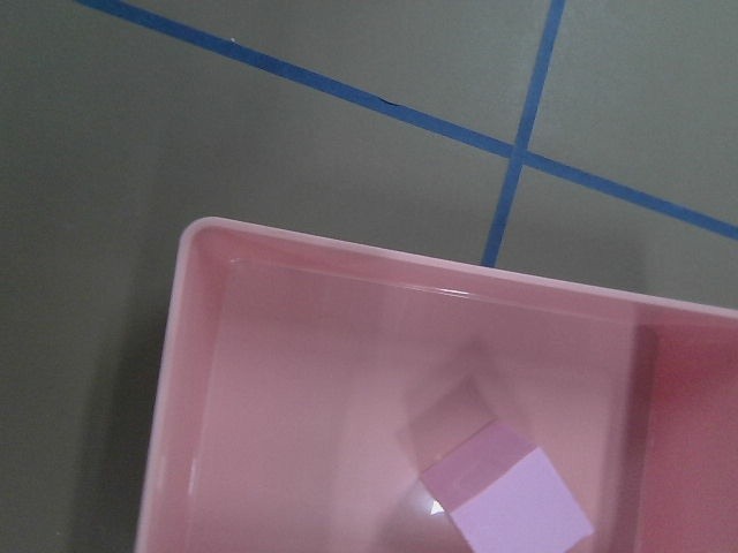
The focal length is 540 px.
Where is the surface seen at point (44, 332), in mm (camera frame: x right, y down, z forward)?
(-200, 33, 330)

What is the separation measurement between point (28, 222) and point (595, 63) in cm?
39.6

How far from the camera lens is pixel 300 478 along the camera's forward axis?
0.343 metres

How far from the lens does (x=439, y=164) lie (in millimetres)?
367

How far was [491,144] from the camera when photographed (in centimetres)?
37.2

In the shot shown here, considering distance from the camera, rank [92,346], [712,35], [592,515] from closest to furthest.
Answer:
[92,346] < [592,515] < [712,35]

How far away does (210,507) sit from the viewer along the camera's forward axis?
335 millimetres

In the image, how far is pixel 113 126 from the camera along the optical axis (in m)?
0.339

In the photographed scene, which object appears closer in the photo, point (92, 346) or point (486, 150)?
point (92, 346)

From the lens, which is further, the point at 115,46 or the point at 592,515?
the point at 592,515

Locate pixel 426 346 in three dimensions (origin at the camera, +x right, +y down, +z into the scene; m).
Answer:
(0.038, 0.045, 0.357)

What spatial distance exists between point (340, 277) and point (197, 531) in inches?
7.19

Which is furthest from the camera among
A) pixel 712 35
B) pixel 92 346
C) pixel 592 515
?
pixel 712 35

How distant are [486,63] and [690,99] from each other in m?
0.157

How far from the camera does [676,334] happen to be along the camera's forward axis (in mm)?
378

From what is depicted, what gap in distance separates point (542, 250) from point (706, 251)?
12.6cm

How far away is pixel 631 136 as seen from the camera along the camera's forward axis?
0.386 metres

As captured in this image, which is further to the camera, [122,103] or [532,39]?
[532,39]

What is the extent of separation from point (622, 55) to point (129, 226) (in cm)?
36.2

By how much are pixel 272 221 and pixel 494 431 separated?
20.2 cm

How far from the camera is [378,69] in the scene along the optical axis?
1.192 ft

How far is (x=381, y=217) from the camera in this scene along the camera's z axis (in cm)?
36.0

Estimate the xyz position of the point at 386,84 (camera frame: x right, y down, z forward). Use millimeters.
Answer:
(12, -132, 364)
